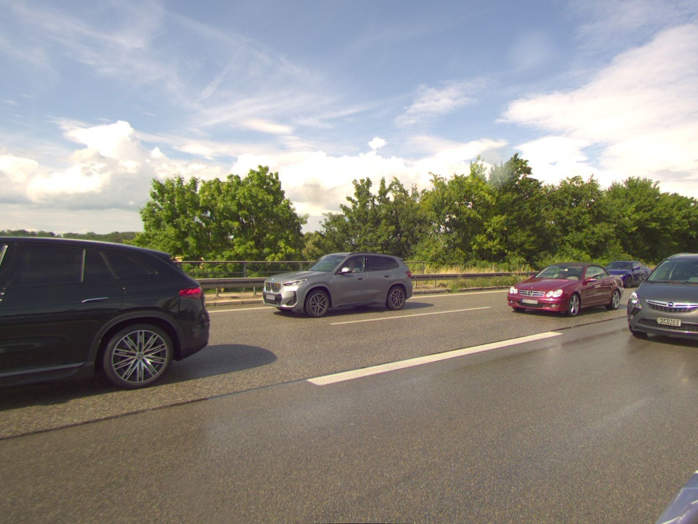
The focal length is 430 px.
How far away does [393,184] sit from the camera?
28.6 meters

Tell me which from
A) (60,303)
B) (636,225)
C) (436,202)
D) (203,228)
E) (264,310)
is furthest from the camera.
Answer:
(636,225)

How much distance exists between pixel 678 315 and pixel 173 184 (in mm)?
20092

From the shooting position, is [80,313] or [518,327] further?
[518,327]

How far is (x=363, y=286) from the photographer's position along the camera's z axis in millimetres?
11648

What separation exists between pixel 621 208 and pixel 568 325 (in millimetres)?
38424

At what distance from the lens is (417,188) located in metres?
35.3

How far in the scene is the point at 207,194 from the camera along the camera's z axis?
819 inches

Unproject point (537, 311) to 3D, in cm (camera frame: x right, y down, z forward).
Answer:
(511, 130, 1161)

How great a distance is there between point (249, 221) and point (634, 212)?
122ft

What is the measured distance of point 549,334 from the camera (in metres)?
8.31

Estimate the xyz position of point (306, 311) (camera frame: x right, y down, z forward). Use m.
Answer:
(-1.13, 1.27, 11.64)

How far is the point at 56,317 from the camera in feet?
14.9

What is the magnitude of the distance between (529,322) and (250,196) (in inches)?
601

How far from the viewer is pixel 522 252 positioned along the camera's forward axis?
3060 centimetres

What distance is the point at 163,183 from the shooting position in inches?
844

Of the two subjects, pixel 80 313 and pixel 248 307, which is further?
pixel 248 307

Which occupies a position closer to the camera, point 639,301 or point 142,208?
point 639,301

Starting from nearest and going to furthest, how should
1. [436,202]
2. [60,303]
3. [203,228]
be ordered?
[60,303]
[203,228]
[436,202]

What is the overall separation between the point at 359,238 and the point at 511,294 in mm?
15045

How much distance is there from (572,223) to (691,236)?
26043 mm

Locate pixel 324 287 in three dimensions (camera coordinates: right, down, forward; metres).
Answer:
(-0.61, 0.62, 10.93)

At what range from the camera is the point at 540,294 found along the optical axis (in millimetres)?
11298
